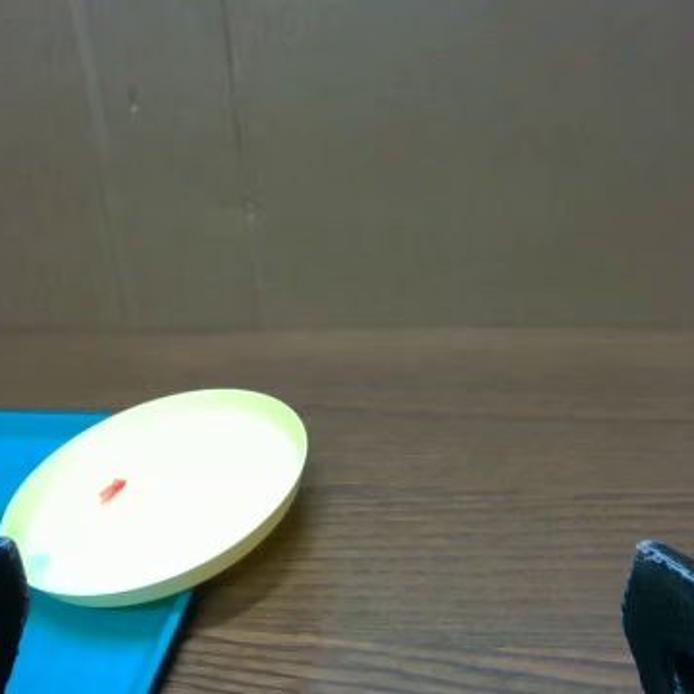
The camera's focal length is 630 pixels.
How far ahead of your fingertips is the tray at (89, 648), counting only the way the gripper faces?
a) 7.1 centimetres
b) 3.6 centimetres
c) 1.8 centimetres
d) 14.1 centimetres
d
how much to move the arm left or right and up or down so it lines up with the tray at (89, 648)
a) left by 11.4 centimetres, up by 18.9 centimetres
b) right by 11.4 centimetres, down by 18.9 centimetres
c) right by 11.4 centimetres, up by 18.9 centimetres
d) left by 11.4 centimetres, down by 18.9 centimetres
d
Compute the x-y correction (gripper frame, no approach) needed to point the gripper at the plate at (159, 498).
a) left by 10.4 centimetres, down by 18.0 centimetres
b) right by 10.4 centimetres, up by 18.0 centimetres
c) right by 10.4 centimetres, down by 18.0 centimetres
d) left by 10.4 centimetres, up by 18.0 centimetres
a
